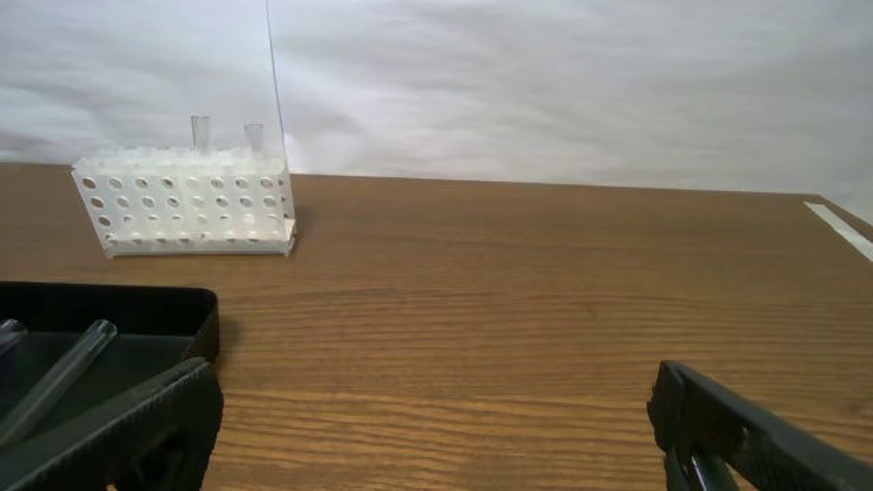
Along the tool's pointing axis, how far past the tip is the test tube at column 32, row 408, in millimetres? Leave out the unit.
119

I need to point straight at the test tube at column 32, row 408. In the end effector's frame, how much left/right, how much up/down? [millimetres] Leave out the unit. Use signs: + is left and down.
254, 145

